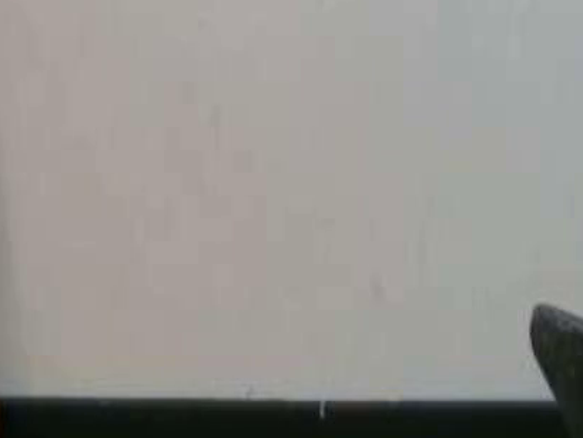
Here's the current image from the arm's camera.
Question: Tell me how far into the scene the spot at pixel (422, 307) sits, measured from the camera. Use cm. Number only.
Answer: 78.9

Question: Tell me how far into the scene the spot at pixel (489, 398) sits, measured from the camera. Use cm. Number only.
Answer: 84.0

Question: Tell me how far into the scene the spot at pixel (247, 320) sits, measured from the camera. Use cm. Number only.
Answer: 76.2

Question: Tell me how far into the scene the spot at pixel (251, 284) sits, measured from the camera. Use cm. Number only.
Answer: 74.8

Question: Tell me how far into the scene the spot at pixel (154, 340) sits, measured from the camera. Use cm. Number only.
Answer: 75.2

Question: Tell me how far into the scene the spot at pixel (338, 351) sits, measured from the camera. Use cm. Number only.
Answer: 79.1

